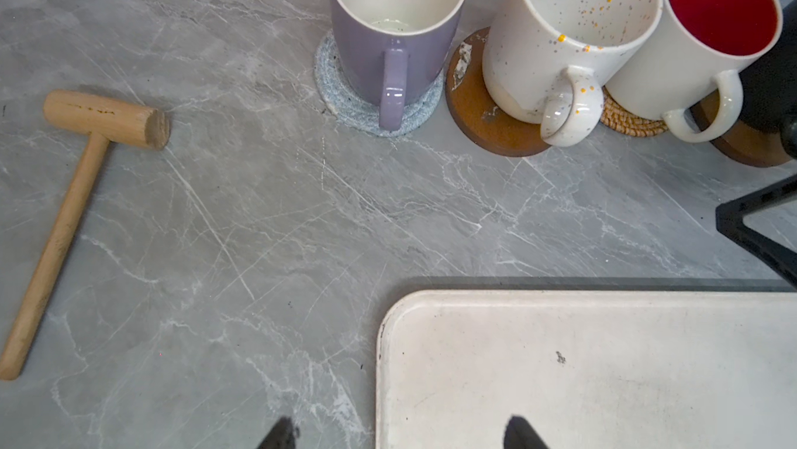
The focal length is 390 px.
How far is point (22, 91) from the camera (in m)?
0.296
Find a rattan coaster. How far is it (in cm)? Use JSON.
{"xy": [639, 127], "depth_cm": 32.9}
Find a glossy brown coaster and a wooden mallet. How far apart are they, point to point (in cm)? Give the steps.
Glossy brown coaster: at (507, 137), depth ≈ 30.8 cm
Wooden mallet: at (102, 117), depth ≈ 26.8 cm
Difference across the image ≈ 28.6 cm
Depth difference = 30.8 − 26.8 = 4.0 cm
Total distance = √(difference across the image² + depth difference²) = √(28.6² + 4.0²) = 28.9 cm
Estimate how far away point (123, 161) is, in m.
0.288
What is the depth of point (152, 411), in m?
0.245
